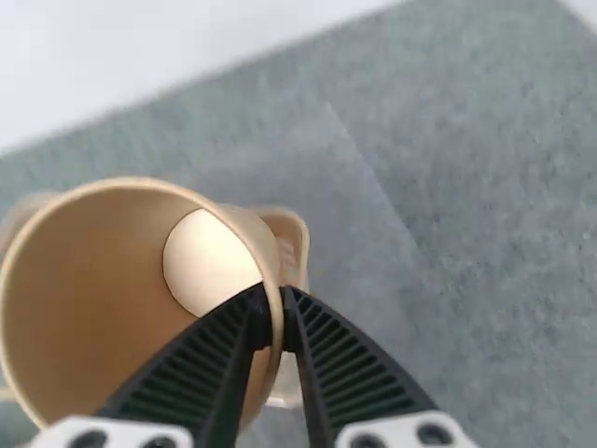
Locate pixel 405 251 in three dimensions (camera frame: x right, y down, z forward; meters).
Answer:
(0.084, 0.023, 0.358)

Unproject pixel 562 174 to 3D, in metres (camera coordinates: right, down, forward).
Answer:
(0.230, -0.045, 0.381)

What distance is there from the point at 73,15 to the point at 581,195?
0.46 meters

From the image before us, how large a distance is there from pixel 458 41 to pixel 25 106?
17.69 inches

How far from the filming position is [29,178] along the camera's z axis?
0.42m

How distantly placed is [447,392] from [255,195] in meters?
0.23

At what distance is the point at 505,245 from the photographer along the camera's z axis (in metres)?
0.35

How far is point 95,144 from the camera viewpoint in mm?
432

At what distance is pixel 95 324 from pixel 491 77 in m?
0.43

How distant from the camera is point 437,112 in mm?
421

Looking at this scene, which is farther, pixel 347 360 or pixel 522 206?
pixel 522 206

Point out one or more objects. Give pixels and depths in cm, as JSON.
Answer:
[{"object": "smooth tan paper cup", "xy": [112, 279], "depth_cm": 16.8}]

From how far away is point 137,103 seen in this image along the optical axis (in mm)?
455

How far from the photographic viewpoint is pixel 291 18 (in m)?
0.45

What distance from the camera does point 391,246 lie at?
0.36 m

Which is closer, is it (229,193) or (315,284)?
(315,284)

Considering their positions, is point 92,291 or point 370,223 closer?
point 92,291

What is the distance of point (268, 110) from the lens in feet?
1.44
